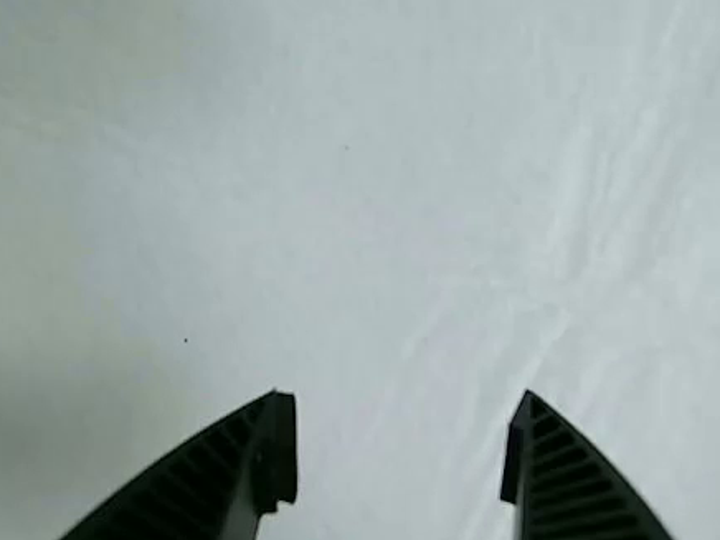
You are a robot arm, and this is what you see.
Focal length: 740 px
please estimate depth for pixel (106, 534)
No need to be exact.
Somewhere near 9 centimeters.
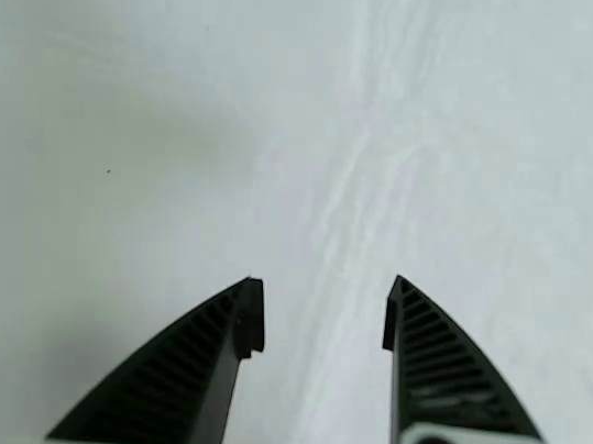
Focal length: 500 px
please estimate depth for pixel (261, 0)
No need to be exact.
Somewhere near 22 centimeters.
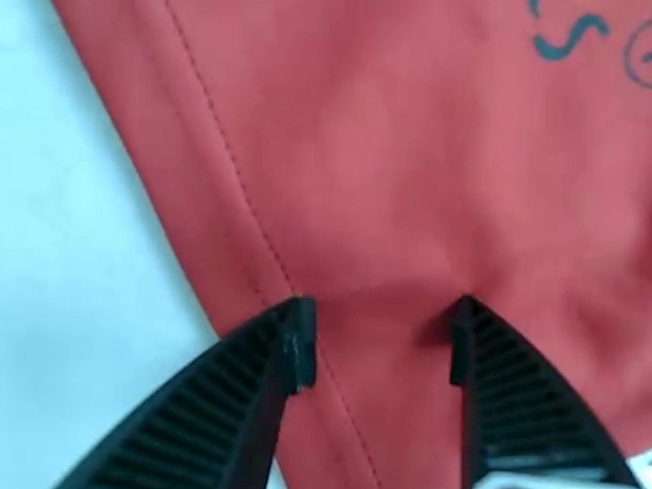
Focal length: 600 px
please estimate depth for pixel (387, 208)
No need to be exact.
Somewhere near 12 centimeters.
